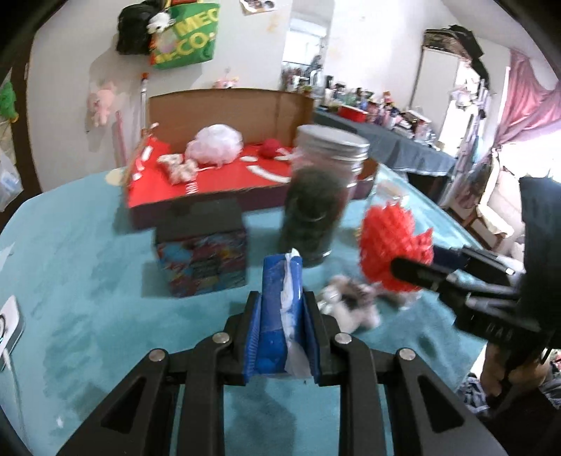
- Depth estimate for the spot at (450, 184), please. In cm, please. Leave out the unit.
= 135.1
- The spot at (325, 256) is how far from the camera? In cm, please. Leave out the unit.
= 22.1
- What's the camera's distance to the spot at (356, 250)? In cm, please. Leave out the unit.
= 24.7
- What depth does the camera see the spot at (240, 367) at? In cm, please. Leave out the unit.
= 6.7
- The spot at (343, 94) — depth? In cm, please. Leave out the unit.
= 103.4
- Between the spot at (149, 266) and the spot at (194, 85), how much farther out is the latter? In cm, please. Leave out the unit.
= 72.7
